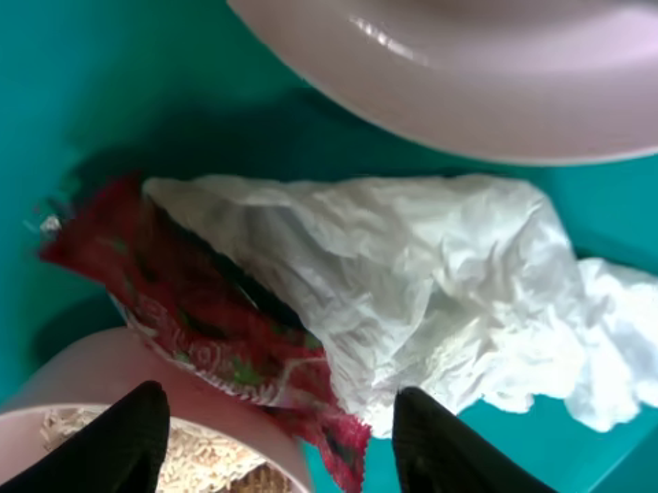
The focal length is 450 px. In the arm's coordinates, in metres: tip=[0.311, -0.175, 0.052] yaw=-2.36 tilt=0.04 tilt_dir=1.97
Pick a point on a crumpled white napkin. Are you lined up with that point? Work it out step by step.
Crumpled white napkin: pixel (432, 296)
Where the gripper would land: (281, 304)
Error right in the picture ≈ 0.044 m
Error up in the picture ≈ 0.002 m
Picture right, in the arm's axes = (cos(yaw), sin(yaw)) = (cos(-2.36), sin(-2.36)) = (-0.710, -0.704)
Picture up, in the arm's axes = (-sin(yaw), cos(yaw)) = (0.704, -0.710)
Move = error right × picture right + error up × picture up = 0.044 × (-0.710, -0.704) + 0.002 × (0.704, -0.710) = (-0.030, -0.032) m
Goal = tip + move = (0.311, -0.175) + (-0.030, -0.032) = (0.281, -0.207) m
Length of the move = √((-0.030)² + (-0.032)²) = 0.044 m
Lined up (within 0.02 m)? 0.044 ≥ 0.02, so no
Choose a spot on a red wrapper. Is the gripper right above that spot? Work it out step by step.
Red wrapper: pixel (213, 329)
Where the gripper would land: (281, 304)
Error right in the picture ≈ -0.018 m
Error up in the picture ≈ -0.001 m
Picture right, in the arm's axes = (cos(yaw), sin(yaw)) = (cos(-2.36), sin(-2.36)) = (-0.710, -0.704)
Picture up, in the arm's axes = (-sin(yaw), cos(yaw)) = (0.704, -0.710)
Move = error right × picture right + error up × picture up = -0.018 × (-0.710, -0.704) + (-0.001) × (0.704, -0.710) = (0.012, 0.013) m
Goal = tip + move = (0.311, -0.175) + (0.012, 0.013) = (0.323, -0.162) m
Length of the move = √(0.012² + 0.013²) = 0.018 m
Lined up (within 0.02 m)? 0.018 < 0.02, so yes
